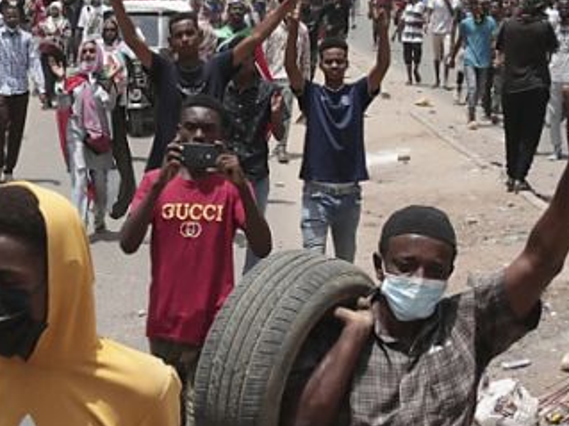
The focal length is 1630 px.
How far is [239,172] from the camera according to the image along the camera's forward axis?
225 inches

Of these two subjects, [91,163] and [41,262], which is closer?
[41,262]

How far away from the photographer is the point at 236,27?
1829cm

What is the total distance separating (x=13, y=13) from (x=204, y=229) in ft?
31.4

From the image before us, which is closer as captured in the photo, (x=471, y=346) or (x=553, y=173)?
(x=471, y=346)

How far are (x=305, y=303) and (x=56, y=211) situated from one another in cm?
92

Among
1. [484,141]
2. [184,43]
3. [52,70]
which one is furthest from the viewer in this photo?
[52,70]

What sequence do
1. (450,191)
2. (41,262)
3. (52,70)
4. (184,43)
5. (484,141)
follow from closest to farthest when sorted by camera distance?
(41,262)
(184,43)
(450,191)
(484,141)
(52,70)

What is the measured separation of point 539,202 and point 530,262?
10.6 metres

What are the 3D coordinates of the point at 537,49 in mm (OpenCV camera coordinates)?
(2194, -1431, 14423)

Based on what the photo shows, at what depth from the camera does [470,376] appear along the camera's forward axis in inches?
144

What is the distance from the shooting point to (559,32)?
1670cm

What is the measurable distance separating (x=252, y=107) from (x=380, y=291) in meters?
5.43

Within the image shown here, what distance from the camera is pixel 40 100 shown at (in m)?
24.4

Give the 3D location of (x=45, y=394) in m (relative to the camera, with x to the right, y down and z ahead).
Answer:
(-0.43, 0.33, 2.91)

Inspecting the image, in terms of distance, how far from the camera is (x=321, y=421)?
366 cm

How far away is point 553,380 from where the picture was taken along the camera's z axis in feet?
26.6

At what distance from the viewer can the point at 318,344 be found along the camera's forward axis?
12.4 ft

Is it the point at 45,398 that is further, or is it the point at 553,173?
the point at 553,173

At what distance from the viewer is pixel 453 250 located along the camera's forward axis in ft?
12.3

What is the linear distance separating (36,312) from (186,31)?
5964 mm

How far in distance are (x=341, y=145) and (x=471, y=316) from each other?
4.59 metres

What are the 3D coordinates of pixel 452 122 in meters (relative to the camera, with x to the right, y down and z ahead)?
(2.17, -1.19, 21.51)
